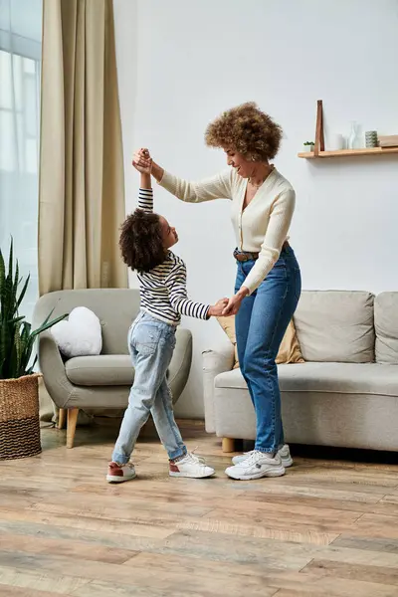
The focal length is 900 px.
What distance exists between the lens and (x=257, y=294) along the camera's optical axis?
3504 millimetres

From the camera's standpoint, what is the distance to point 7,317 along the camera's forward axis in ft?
13.2

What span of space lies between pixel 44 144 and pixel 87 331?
1.03m

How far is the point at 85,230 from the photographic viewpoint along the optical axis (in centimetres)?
491

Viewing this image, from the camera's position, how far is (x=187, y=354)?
14.4ft

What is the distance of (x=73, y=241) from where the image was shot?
4910mm

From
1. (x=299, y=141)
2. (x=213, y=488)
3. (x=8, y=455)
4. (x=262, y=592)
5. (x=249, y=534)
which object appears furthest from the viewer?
(x=299, y=141)

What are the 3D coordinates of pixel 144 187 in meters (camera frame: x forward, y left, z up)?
(3.39, 0.20, 0.42)

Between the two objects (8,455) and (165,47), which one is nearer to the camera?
(8,455)

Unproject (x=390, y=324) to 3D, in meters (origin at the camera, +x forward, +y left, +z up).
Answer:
(4.20, -0.89, -0.12)

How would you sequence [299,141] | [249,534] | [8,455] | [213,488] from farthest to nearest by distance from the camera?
[299,141] → [8,455] → [213,488] → [249,534]

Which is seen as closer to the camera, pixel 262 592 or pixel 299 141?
pixel 262 592

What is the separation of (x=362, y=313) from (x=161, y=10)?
210 centimetres

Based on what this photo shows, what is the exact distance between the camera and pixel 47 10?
4688 mm

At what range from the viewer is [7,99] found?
4.58m

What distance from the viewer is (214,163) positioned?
4961mm

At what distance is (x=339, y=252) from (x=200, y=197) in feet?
3.89

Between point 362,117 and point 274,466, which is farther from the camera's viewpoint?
point 362,117

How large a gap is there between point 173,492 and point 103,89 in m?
2.64

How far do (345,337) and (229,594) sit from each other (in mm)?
2195

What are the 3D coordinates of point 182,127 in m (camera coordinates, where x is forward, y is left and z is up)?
(5.03, 0.09, 0.95)

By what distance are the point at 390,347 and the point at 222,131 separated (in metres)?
1.41

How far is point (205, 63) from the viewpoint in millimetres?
4949
